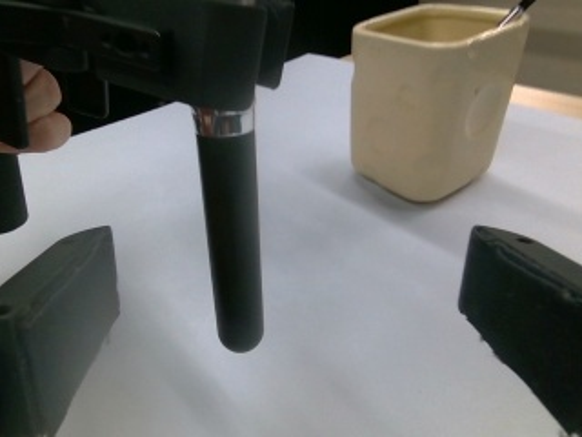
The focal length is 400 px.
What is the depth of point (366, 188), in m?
0.300
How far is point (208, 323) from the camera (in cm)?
21.8
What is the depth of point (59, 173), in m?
0.388
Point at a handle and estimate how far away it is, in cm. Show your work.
Position in the image: (231, 237)
Endpoints: (209, 244), (259, 239)
Span in pixels = √((259 − 209)² + (244 − 239)²) = 50 px
True span ≈ 1.5 cm
Depth = focal length × true span / span in pixels = 400 × 1.5 / 50 = 12.0 cm
